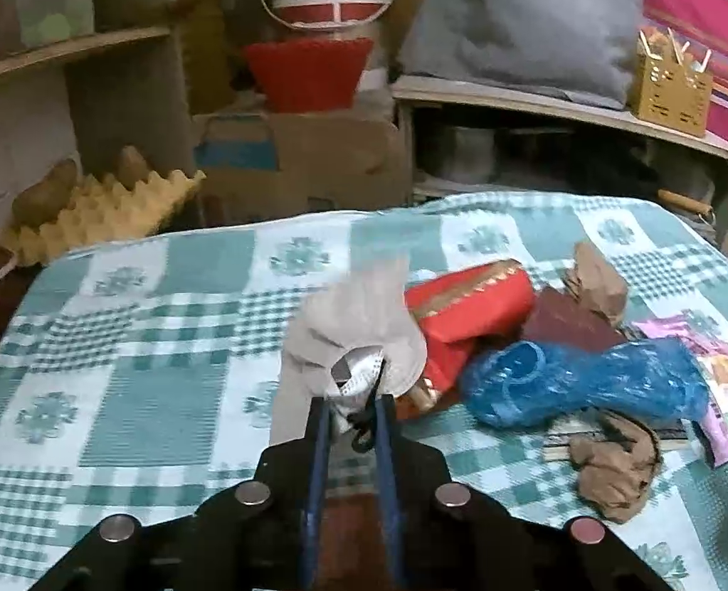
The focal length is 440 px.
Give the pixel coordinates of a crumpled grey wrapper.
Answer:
(351, 334)

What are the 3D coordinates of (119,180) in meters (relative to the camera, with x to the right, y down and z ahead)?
(-0.419, -0.201, 0.657)

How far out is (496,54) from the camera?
2.500ft

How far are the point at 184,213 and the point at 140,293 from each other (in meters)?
0.451

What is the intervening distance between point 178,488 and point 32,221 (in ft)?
1.902

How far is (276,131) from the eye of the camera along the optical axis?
668 mm

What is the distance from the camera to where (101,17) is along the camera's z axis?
20.85 inches

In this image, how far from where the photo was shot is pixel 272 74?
67.3 cm

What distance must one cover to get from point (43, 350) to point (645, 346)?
391mm

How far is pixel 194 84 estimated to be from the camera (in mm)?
705

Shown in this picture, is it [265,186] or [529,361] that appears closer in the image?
[529,361]

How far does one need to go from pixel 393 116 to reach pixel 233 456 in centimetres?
66.4

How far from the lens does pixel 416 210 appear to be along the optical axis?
396 mm

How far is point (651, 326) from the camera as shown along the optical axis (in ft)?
0.869

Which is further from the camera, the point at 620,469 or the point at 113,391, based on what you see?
the point at 113,391

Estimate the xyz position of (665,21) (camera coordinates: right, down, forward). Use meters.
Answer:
(0.770, -0.696, 0.751)

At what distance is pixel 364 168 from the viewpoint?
0.663 metres

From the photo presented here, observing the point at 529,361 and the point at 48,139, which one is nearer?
the point at 529,361
